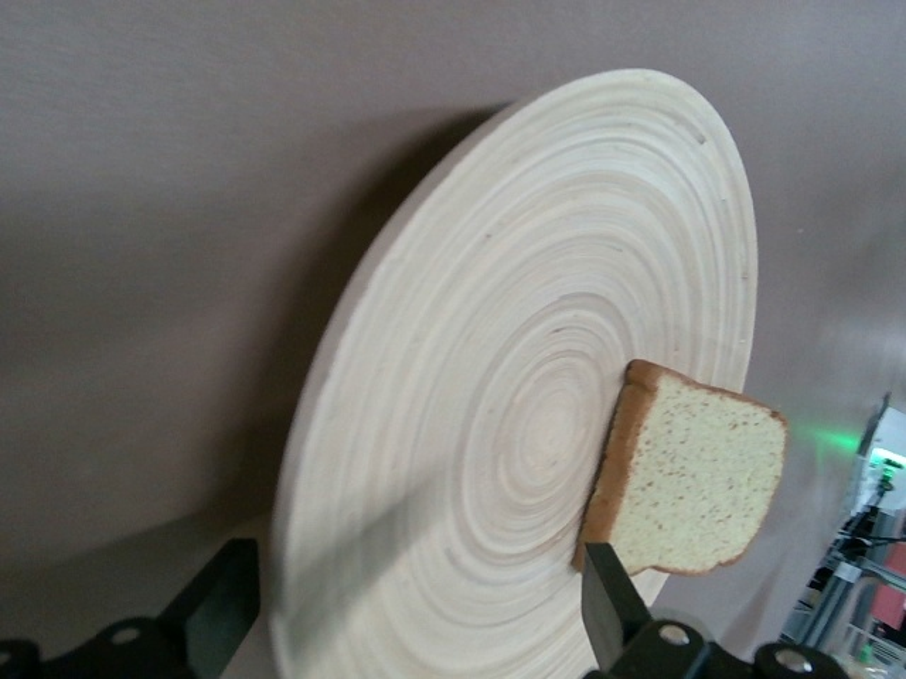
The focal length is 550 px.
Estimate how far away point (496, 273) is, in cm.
19.1
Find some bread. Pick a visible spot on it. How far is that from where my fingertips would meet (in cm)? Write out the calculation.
Where the fingertips would meet: pixel (422, 552), depth ≈ 16.4 cm
Bread: pixel (687, 481), depth ≈ 30.2 cm
Forward = object depth - fingertip depth = 30.2 - 16.4 = 13.8 cm
Right of the fingertips ≈ 13.8 cm
Down from the fingertips ≈ 1.3 cm
Total distance = √(forward² + right² + down²) = √(13.8² + 13.8² + 1.3²) = 19.6 cm
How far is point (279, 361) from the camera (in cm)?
16.6
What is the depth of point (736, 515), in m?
0.331
